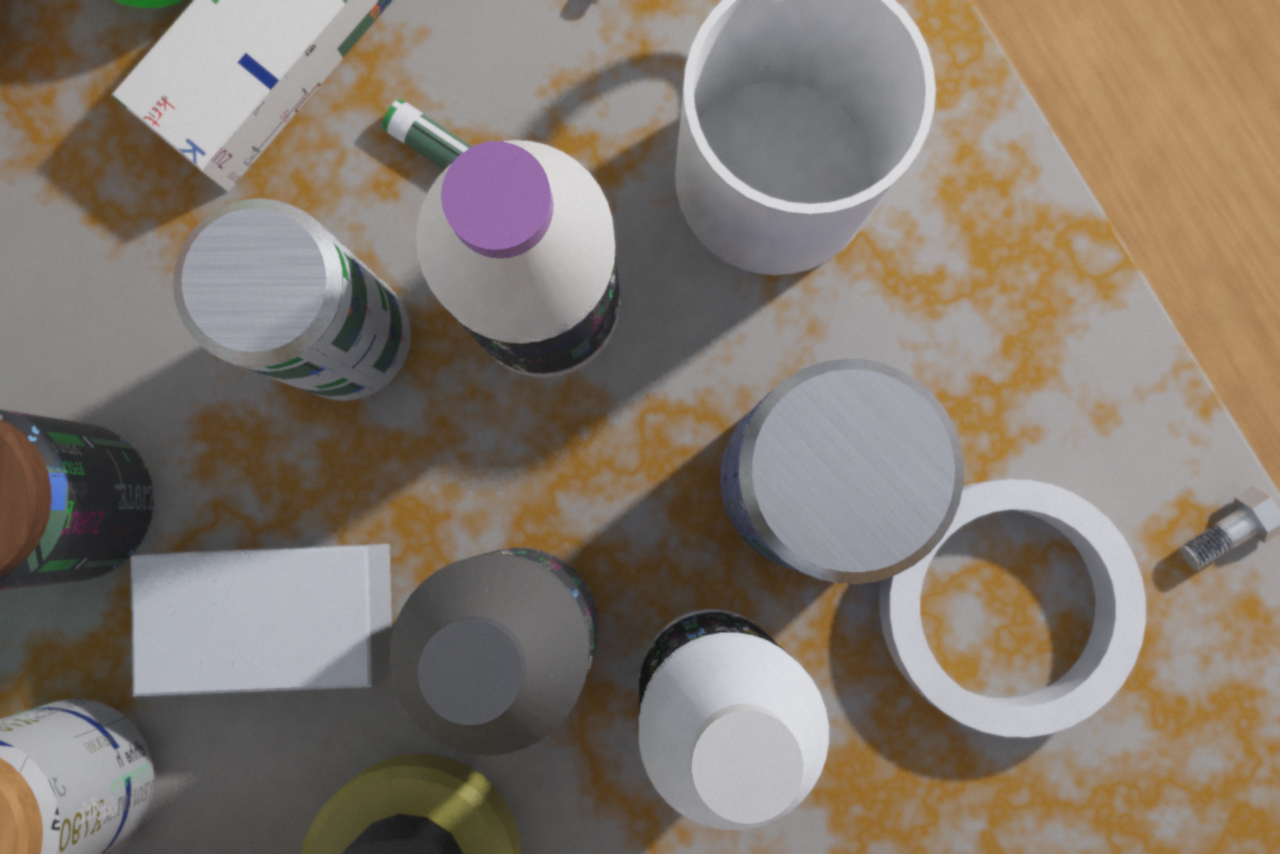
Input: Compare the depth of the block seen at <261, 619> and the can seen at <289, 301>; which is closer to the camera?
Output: can
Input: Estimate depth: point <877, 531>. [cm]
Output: 43.8
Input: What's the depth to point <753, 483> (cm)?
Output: 43.9
